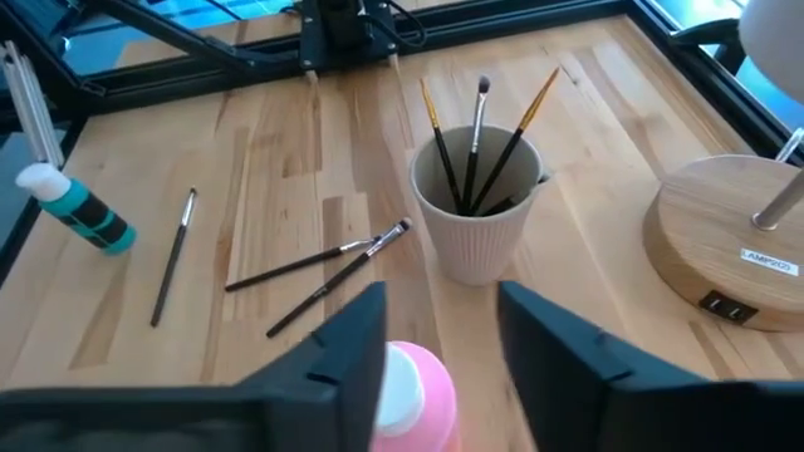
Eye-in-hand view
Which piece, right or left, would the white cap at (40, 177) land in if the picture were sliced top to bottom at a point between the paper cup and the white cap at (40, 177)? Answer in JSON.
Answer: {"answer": "left"}
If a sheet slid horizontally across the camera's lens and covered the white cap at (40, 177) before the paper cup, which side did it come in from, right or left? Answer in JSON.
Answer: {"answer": "left"}
